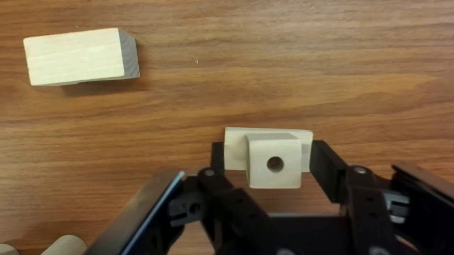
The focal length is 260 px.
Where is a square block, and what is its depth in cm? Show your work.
Position in the image: (273, 173)
Edges: (248, 161), (301, 160)
Size in pixels = sqrt((301 - 248)**2 + (161 - 160)**2) = 53 px
Real size ~ 3.3 cm
Distance = focal length * real size / size in pixels = 260 * 3.3 / 53 = 16.2 cm
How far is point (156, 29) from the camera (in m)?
0.188
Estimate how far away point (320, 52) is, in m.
0.187
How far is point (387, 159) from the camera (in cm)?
19.6
